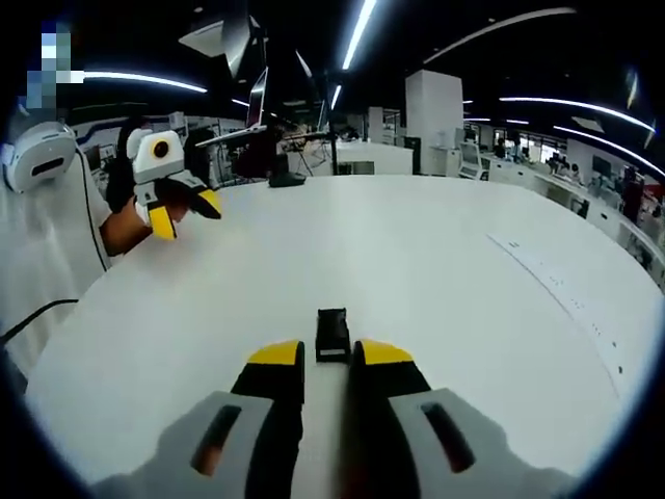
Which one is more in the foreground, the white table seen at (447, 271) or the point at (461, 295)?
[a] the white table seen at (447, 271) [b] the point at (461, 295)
b
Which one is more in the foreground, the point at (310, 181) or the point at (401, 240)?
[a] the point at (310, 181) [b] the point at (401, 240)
b
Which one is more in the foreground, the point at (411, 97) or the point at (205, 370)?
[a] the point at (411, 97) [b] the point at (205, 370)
b
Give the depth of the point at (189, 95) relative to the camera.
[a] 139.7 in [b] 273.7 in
a
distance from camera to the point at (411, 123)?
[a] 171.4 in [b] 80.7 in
a
